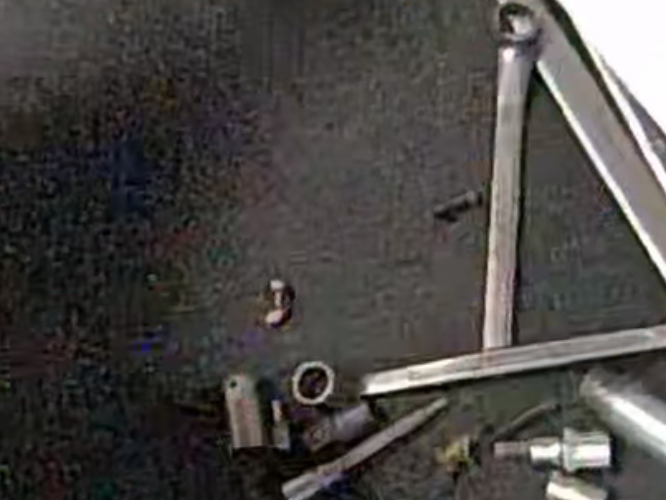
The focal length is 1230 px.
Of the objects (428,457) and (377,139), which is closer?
(428,457)

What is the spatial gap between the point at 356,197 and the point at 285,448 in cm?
14.4

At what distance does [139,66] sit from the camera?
0.687 meters

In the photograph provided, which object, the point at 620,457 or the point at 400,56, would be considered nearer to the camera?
the point at 620,457

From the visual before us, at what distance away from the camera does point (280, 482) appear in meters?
0.590

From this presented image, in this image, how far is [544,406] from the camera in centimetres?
60.7

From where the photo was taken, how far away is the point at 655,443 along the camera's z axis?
591 mm

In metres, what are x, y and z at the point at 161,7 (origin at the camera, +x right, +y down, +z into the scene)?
(-0.099, -0.140, 0.713)

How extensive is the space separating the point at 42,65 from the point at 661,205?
0.348 m

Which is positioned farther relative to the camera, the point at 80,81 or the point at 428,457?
the point at 80,81

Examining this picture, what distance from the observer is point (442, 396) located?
2.019 ft

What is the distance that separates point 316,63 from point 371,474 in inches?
9.20

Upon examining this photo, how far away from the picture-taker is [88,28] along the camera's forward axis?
2.318 feet

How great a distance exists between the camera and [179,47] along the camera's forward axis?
695 millimetres

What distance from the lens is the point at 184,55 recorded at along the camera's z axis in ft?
2.263

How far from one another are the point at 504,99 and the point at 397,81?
60mm

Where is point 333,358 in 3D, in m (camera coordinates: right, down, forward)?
(0.000, 0.055, 0.626)

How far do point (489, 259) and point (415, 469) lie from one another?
0.401 ft

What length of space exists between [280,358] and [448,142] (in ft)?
0.505

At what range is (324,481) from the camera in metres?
0.596

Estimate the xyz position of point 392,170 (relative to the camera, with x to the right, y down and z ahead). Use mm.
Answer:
(32, -43, 668)
